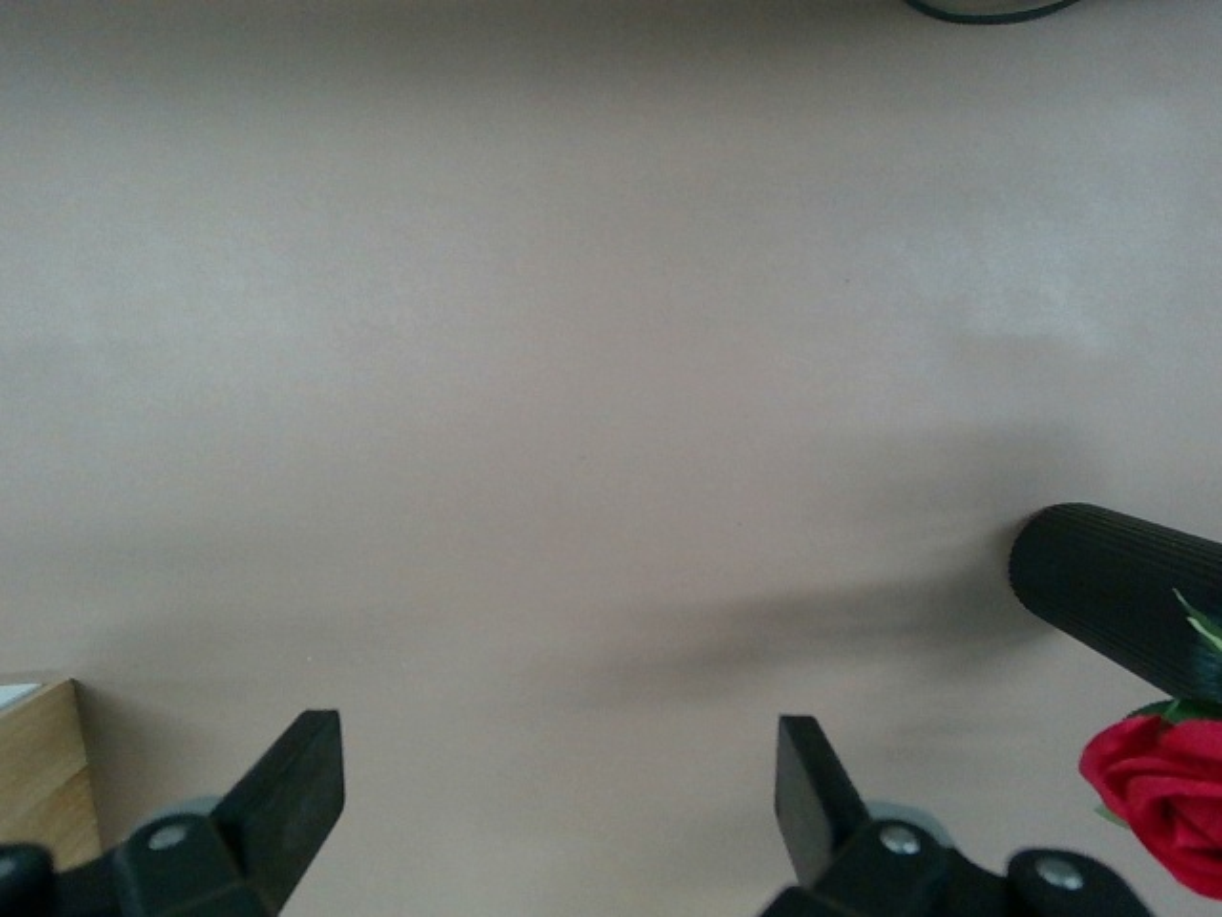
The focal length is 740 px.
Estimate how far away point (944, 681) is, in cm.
58.8
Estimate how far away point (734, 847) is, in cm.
60.8
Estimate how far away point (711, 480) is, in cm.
56.9
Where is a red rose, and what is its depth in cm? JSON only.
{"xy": [1159, 774], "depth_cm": 23.8}
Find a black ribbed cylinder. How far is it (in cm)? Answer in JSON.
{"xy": [1117, 595], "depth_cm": 44.9}
